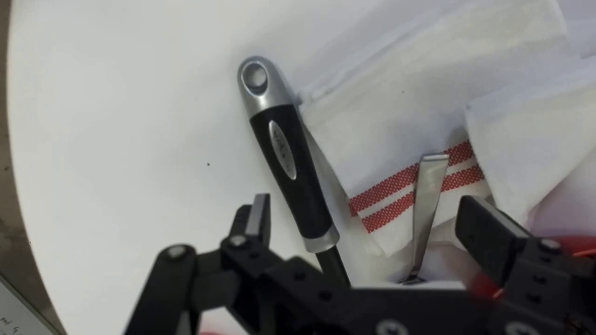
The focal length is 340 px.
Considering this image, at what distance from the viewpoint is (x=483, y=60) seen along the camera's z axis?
7.04 inches

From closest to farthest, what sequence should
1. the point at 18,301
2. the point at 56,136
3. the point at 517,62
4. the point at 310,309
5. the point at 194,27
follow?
1. the point at 310,309
2. the point at 517,62
3. the point at 194,27
4. the point at 56,136
5. the point at 18,301

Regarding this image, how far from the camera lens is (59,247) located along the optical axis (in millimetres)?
266

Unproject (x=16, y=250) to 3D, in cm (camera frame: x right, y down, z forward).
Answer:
(-101.7, 29.9, 123.7)

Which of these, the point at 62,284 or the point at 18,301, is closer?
the point at 62,284

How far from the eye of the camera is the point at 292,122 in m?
0.206

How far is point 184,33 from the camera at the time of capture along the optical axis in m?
0.207

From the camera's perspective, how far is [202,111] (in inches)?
8.80

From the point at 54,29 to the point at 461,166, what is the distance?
0.255 m

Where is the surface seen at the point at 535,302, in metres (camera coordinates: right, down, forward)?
(0.059, 0.033, 0.084)

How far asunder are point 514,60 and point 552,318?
5.59 inches

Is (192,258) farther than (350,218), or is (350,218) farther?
(350,218)

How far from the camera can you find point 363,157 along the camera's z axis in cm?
20.5

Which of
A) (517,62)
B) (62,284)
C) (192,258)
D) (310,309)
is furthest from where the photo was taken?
(62,284)

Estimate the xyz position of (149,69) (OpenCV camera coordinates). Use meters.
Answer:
(-0.093, -0.062, 0.216)

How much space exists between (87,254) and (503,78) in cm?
30.8

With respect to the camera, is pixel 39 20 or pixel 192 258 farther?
pixel 39 20

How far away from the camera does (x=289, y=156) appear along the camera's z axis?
20.7 centimetres

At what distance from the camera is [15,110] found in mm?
229

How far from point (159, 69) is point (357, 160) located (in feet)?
0.448

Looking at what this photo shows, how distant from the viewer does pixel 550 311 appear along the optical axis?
0.081 meters

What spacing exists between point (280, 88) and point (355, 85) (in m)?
0.044

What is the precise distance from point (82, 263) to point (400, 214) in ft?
0.805
